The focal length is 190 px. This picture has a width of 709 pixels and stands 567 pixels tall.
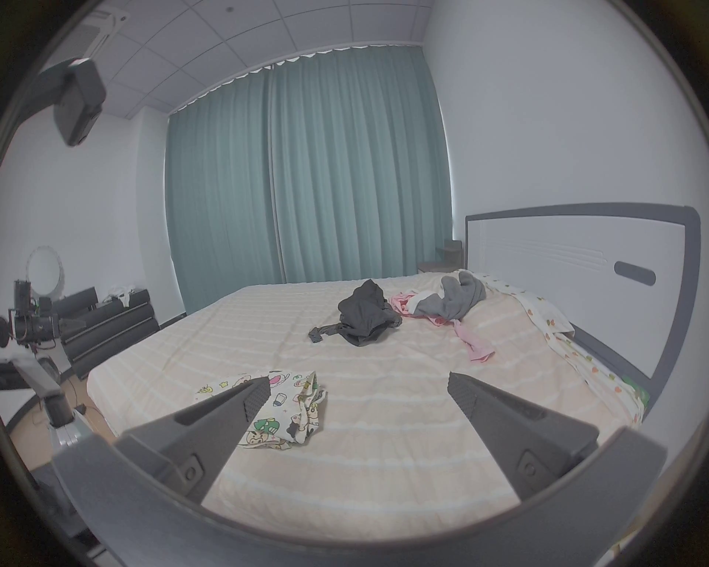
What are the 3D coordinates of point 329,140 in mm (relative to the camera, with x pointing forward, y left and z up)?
(1532, 227, 1346)

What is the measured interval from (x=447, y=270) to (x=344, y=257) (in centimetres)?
93.7

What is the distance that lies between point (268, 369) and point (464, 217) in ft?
5.46

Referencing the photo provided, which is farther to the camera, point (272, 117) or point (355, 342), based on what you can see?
point (272, 117)

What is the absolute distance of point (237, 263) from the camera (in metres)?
1.91

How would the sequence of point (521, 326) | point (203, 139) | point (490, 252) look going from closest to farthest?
point (521, 326) → point (490, 252) → point (203, 139)

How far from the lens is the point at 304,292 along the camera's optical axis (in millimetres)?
1337

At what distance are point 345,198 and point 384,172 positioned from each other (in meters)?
0.44

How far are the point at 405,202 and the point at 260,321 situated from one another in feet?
5.04

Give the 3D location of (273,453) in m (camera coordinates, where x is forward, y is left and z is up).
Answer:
(0.270, 0.150, -0.317)

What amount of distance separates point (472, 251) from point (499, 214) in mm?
419

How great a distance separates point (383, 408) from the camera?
37.0cm

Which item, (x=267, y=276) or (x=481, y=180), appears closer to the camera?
(x=481, y=180)

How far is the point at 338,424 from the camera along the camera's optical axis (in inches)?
13.40

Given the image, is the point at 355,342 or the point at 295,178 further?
the point at 295,178

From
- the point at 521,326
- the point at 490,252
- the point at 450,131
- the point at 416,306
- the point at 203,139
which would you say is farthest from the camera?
the point at 203,139

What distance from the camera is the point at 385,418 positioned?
0.34 meters

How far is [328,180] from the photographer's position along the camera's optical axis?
1.62 m

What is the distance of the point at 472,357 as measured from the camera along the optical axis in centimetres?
46.8

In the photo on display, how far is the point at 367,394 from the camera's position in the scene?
1.363 feet

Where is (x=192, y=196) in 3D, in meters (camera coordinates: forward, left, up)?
(1.710, 1.898, 1.028)

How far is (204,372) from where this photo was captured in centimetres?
49.3

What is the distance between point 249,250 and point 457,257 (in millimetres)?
2051
